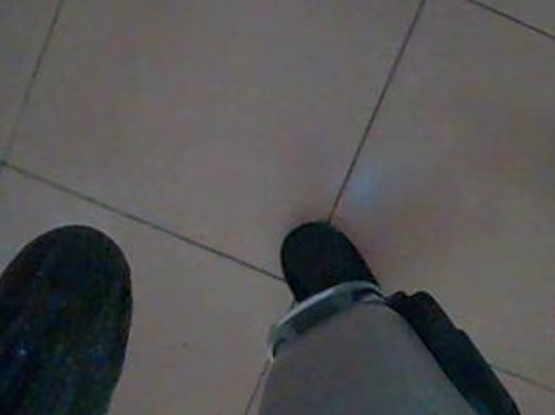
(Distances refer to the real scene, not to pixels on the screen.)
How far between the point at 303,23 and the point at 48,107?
24.5 centimetres

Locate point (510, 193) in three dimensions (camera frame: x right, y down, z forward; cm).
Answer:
(21.4, -1.2, 64.0)

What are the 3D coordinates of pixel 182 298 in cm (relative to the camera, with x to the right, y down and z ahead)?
(-9.0, 8.8, 67.5)

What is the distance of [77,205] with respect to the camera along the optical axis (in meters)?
0.666

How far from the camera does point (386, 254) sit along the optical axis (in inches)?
26.00

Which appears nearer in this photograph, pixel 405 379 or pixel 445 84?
pixel 405 379

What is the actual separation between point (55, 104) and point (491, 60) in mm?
396

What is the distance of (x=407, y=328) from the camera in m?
0.278

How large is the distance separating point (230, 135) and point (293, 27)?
113 millimetres

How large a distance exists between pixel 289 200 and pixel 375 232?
0.281 ft

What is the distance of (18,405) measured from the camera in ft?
0.221

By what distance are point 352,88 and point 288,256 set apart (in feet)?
0.535

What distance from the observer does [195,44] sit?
2.109 feet

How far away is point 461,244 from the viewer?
2.103ft

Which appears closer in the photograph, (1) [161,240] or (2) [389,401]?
(2) [389,401]

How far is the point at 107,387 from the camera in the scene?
0.095 metres

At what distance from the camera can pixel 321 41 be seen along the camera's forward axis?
0.635 m

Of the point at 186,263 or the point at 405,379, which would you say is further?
the point at 186,263

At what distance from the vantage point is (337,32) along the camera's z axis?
2.073ft

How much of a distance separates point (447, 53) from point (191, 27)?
230 millimetres

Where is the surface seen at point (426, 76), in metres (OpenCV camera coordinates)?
(0.134, -0.118, 0.634)
